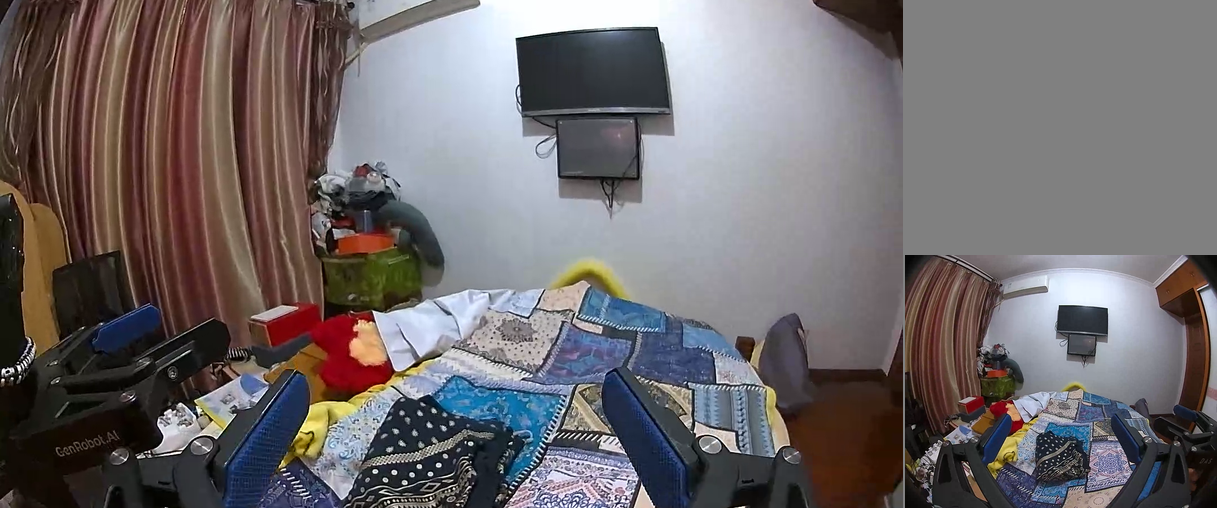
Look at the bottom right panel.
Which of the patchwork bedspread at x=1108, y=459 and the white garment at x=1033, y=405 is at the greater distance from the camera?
the white garment
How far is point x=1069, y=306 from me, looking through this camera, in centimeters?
156cm
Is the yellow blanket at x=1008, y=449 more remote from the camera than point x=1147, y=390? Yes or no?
no
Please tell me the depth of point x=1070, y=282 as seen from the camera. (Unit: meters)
1.51m
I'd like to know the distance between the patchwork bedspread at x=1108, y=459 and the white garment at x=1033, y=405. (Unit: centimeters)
66cm
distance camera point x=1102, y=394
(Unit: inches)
70in
